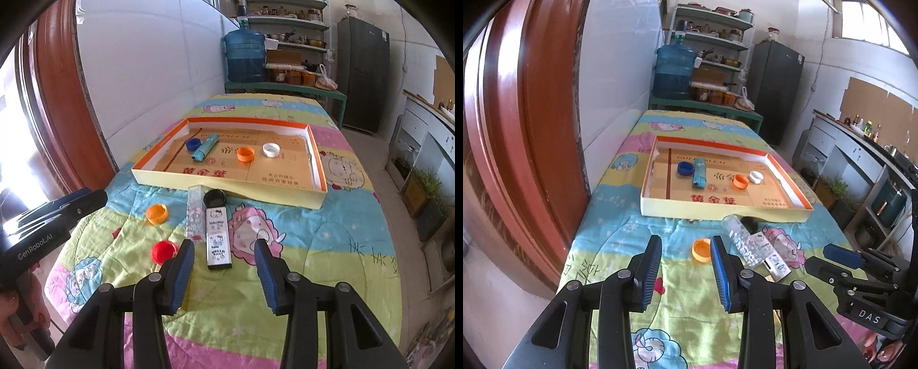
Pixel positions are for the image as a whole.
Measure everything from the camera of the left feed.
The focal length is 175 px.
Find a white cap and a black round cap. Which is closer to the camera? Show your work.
White cap: pixel (271, 149), depth ~ 30.8 cm
Black round cap: pixel (215, 197), depth ~ 23.3 cm
Comparison: 23.3 < 30.8
Closer to the camera: black round cap
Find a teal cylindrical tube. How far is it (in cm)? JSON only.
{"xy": [205, 147], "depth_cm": 31.9}
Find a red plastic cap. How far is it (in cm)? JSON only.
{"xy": [163, 251], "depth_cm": 18.8}
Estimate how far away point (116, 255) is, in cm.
18.8
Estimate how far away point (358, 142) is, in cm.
140.4
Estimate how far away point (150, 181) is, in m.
0.27
